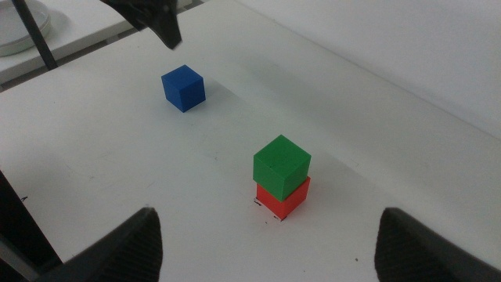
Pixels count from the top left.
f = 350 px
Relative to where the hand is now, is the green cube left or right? Hmm, right.
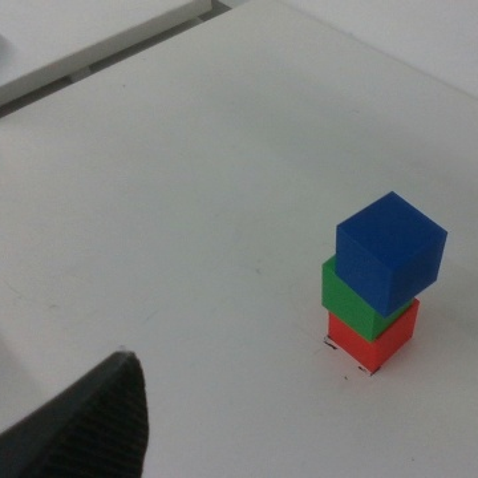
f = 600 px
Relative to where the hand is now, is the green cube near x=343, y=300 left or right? Hmm, right.
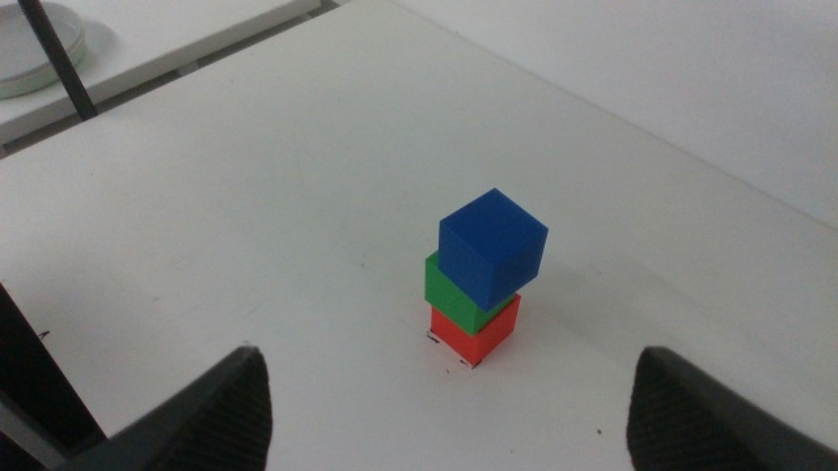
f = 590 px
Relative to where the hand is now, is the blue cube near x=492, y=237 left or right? Hmm, right.
